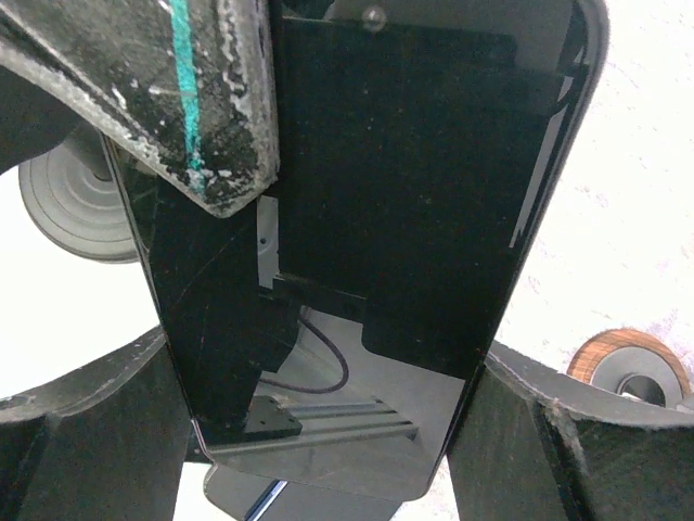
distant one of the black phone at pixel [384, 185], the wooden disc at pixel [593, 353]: the wooden disc
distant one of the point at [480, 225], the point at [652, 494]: the point at [480, 225]
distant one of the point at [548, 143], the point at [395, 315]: the point at [395, 315]
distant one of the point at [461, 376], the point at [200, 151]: the point at [461, 376]
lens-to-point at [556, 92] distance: 0.063 m
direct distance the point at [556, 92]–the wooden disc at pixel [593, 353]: 0.315 m
